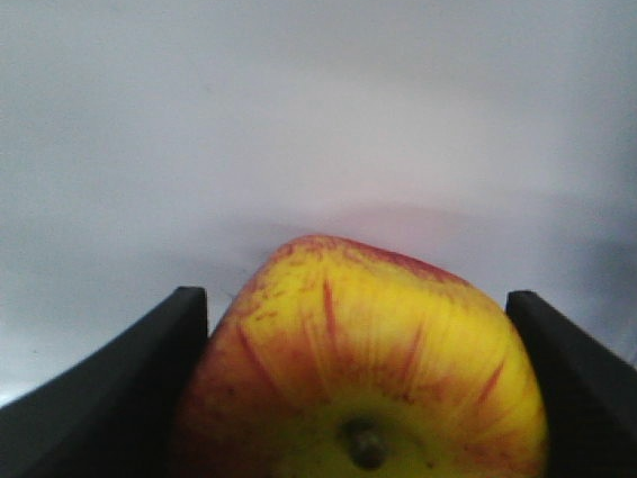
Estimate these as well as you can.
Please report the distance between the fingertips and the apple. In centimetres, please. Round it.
3 cm

